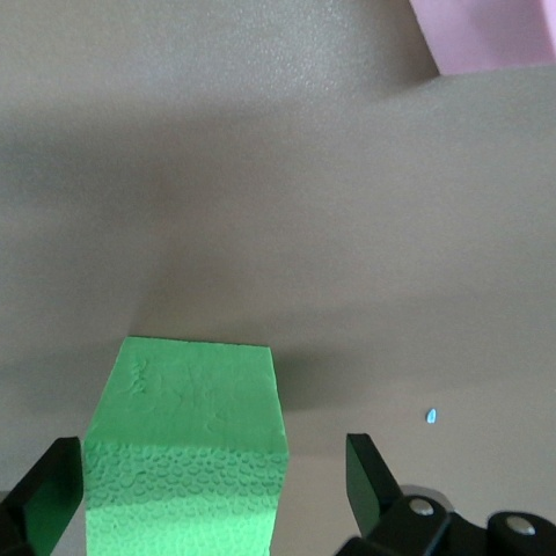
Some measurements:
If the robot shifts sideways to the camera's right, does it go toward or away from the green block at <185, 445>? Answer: away from
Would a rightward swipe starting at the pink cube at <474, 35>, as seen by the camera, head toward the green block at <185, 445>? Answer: no
